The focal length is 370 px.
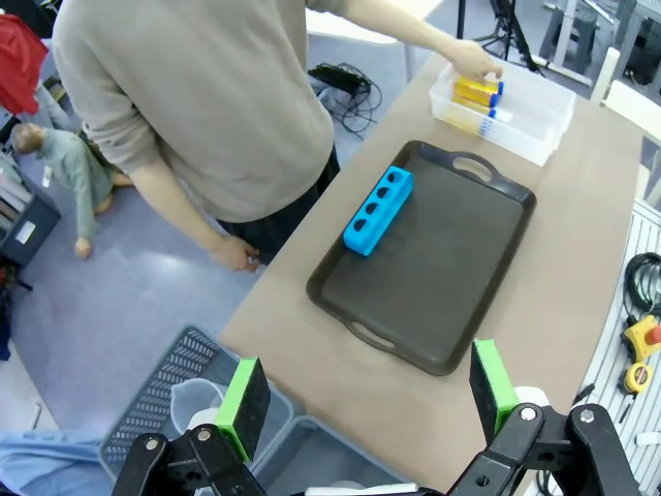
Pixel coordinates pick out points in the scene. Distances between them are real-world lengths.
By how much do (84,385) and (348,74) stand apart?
2.297 metres

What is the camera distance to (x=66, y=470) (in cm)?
98.7

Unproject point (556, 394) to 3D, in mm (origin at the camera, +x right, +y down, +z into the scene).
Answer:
(367, 231, 515)

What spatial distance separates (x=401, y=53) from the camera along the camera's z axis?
7.275 ft

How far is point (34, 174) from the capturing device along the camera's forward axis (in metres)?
2.030

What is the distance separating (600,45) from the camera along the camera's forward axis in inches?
77.28

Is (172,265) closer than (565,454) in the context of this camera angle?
No

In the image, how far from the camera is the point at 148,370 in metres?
1.613

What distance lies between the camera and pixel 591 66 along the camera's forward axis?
189.1cm

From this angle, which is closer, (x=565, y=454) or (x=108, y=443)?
(x=565, y=454)

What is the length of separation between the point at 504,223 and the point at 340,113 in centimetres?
160.8

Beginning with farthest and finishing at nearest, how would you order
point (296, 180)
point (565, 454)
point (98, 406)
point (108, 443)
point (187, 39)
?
point (98, 406) → point (296, 180) → point (108, 443) → point (187, 39) → point (565, 454)

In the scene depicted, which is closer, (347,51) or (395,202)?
(395,202)

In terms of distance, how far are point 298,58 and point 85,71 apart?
38.7cm

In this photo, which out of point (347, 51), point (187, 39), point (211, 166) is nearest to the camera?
point (187, 39)

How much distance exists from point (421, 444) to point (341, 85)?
76.91 inches

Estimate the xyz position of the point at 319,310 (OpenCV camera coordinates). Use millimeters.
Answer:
(-25, 98, 649)

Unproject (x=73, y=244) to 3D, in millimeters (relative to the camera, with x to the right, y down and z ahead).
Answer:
(-1721, -66, 2070)

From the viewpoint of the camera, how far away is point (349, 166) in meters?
0.764

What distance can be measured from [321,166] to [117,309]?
1.600 meters

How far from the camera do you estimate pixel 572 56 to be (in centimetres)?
189.8

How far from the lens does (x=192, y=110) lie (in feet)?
1.691

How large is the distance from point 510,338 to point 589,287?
0.619ft
